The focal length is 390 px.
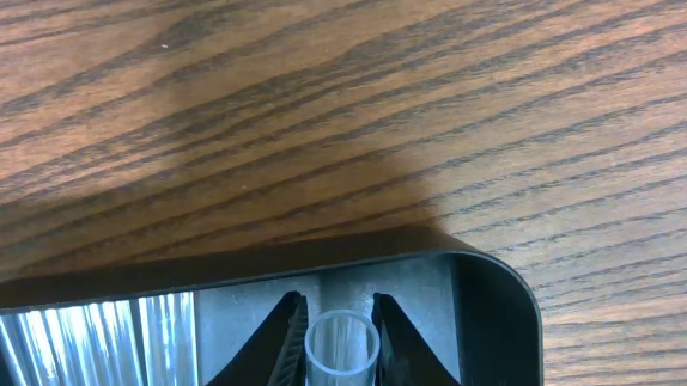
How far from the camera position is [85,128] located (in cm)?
13.1

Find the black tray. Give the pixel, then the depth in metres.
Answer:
[498,326], 0.113 metres

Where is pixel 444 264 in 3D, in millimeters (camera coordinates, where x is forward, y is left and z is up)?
(132, -34, -24)

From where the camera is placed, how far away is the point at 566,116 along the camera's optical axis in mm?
127

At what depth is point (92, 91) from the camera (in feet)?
0.422

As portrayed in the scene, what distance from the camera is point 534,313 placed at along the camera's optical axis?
95 mm

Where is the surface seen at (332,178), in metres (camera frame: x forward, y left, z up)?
(0.132, 0.004, 0.005)

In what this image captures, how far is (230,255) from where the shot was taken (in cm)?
13.2

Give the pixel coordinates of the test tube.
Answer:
(340,349)

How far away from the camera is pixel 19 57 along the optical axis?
0.416 ft

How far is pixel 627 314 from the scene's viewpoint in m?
0.140

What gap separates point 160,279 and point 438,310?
9.0cm

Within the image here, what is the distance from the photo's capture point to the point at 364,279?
133mm

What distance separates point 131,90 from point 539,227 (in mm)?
145

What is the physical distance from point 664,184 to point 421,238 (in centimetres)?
8.7

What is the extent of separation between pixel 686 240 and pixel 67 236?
0.217m
